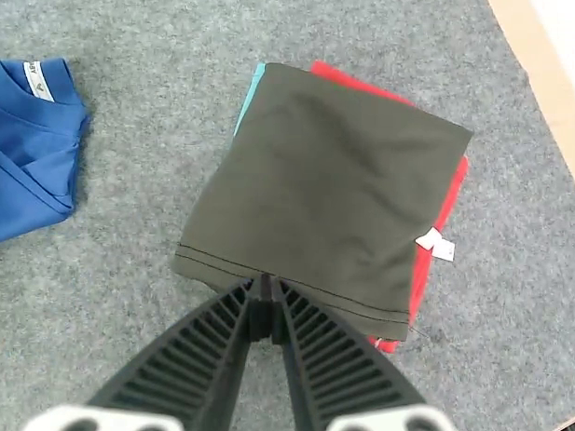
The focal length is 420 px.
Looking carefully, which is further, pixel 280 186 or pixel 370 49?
pixel 370 49

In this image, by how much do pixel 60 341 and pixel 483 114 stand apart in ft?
1.312

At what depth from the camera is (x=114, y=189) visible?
0.319m

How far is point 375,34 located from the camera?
0.395 meters

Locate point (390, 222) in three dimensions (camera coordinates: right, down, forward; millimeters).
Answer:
(69, 5, 279)

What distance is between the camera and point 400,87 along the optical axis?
387 mm

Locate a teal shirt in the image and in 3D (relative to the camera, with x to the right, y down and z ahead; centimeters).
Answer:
[249, 96], at (-2.9, -9.1, 32.4)

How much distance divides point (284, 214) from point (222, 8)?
8.27 inches

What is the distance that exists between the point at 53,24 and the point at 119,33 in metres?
0.050

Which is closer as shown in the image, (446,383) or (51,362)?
(51,362)

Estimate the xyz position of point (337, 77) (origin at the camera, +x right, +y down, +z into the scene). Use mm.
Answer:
(38, -104, 318)

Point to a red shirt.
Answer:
(421, 271)

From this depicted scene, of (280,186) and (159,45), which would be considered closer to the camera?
(280,186)

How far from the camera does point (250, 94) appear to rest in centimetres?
32.4

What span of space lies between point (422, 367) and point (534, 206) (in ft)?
0.607

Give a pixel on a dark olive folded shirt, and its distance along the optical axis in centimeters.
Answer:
(335, 208), 28.2 centimeters

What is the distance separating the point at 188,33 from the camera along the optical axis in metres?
0.361

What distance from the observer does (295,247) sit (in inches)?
10.70

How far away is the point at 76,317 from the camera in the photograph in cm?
29.4

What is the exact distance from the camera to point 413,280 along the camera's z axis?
0.915ft
